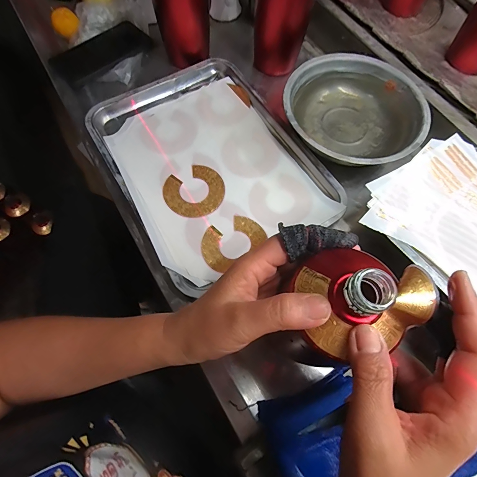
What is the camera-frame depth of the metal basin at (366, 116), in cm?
44.3
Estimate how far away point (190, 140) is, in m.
0.419
